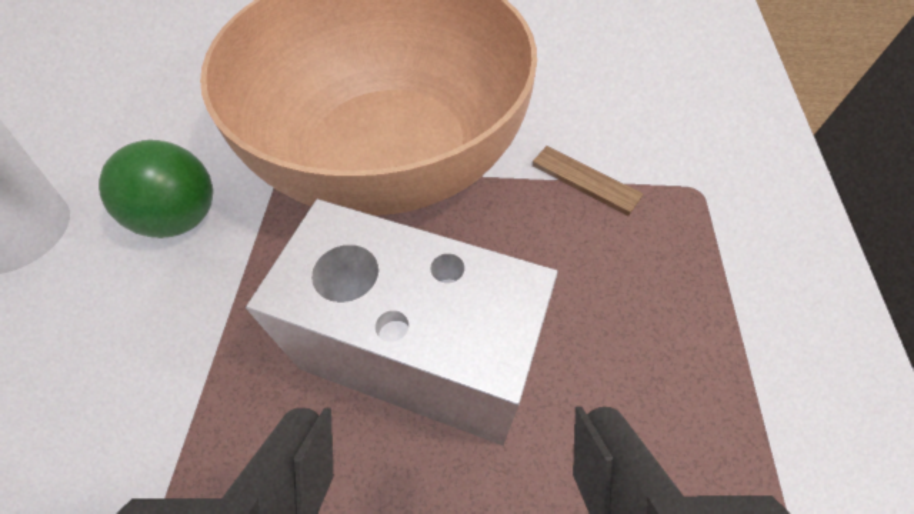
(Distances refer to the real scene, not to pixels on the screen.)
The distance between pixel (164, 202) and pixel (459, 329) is 185 millimetres.
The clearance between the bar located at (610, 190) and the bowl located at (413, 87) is 27 millimetres.
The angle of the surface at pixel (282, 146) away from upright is 47 deg.
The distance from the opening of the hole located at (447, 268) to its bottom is 22 millimetres.
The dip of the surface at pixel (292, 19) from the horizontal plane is 81 deg.
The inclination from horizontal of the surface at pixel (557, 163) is 1 deg.
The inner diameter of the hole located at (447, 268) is 14 millimetres.
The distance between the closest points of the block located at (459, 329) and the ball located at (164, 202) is 91 millimetres.
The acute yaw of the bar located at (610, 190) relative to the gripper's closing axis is 37 deg.
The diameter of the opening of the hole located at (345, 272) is 27 millimetres.
